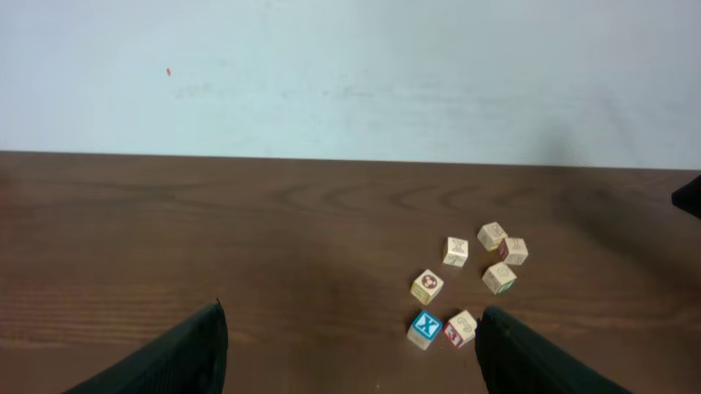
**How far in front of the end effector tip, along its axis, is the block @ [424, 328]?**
25.0 cm or so.

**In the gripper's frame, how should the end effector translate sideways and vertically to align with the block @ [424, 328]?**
It's 8.7 cm right and 26.5 cm down in the gripper's frame.

